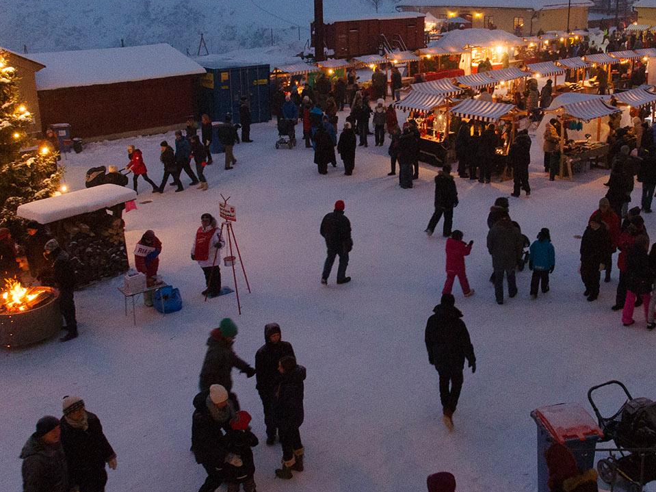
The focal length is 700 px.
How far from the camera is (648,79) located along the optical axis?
78.4ft

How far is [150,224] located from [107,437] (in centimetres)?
706

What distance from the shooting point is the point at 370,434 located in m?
6.88

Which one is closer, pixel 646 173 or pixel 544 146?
pixel 646 173

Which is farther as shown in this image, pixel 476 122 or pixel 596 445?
pixel 476 122

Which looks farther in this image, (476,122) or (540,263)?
(476,122)

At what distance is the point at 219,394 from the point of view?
5.59m

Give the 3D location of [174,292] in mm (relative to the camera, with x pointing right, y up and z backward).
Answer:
(-2032, -614, -10054)

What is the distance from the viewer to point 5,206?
39.1 feet

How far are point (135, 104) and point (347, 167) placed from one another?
860cm

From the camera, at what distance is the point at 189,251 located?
40.3ft

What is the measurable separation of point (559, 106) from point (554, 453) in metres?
13.4

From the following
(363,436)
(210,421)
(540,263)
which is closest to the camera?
(210,421)

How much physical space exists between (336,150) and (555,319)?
1135 cm

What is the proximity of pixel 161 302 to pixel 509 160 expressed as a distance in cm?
881

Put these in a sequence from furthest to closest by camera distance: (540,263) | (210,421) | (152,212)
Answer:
1. (152,212)
2. (540,263)
3. (210,421)

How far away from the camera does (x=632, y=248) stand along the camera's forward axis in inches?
325

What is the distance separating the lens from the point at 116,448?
7.09 m

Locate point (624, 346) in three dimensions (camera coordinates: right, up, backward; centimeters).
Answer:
(354, -121, -806)

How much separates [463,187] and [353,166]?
116 inches

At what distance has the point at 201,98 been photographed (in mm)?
23204

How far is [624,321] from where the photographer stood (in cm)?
854

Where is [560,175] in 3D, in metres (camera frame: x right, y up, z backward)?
(5.42, 1.64, -15.74)
